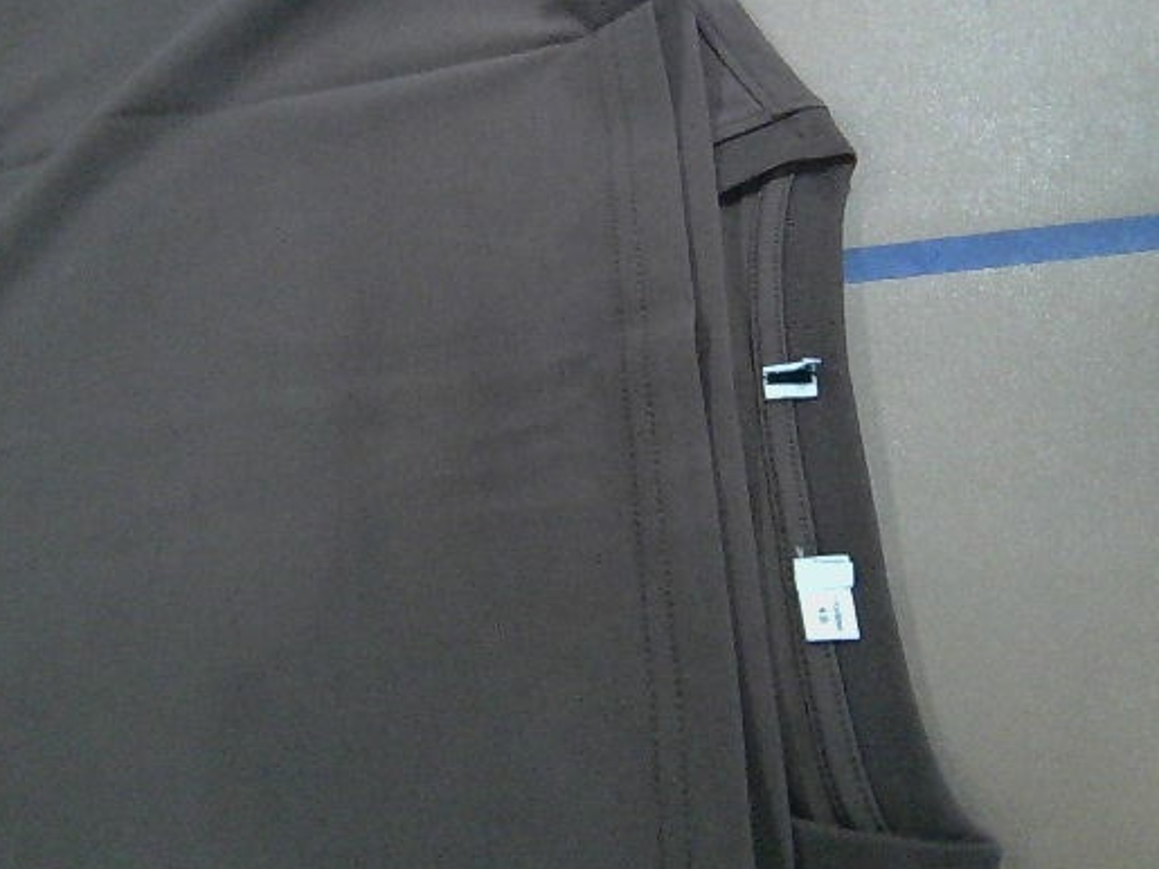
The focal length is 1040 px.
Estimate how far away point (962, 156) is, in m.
0.28
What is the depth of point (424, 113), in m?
0.33
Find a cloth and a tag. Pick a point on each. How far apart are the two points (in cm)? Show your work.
Cloth: pixel (329, 242), depth ≈ 31.6 cm
Tag: pixel (824, 579), depth ≈ 24.1 cm
Gap in the image plane ≈ 15.7 cm
Depth gap = 31.6 - 24.1 = 7.5 cm
Straight-line distance = √(gap in the image plane² + depth gap²) = √(15.7² + 7.5²) = 17.4 cm
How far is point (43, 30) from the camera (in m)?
0.38
